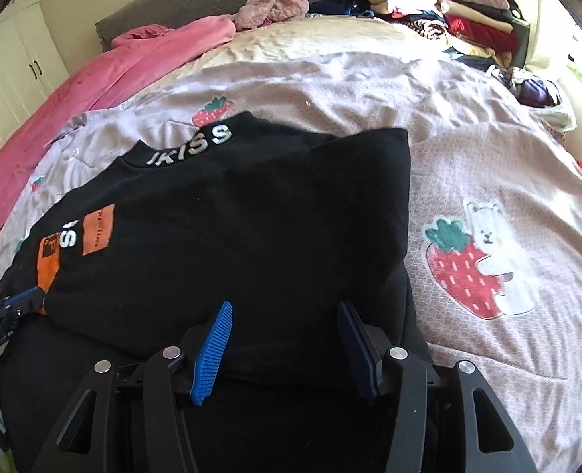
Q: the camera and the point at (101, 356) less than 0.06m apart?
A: No.
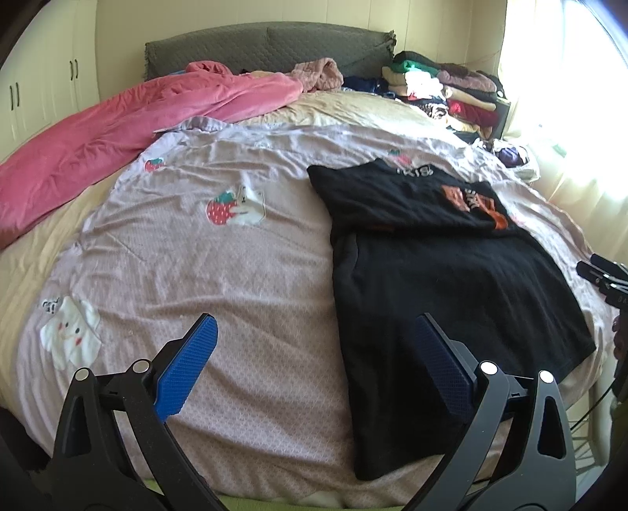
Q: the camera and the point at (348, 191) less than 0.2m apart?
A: No.
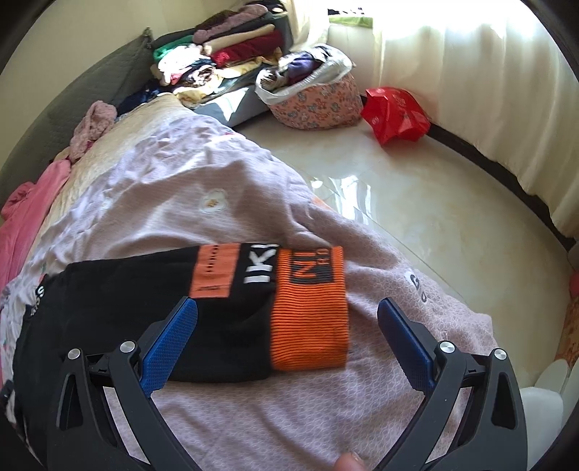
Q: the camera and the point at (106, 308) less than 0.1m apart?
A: No.
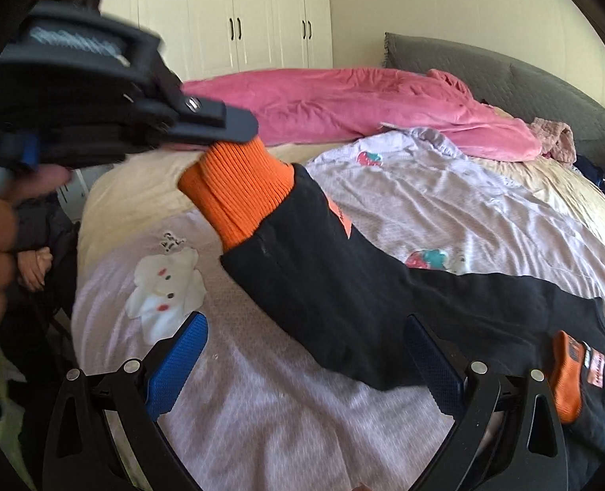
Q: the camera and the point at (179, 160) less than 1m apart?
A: Yes.
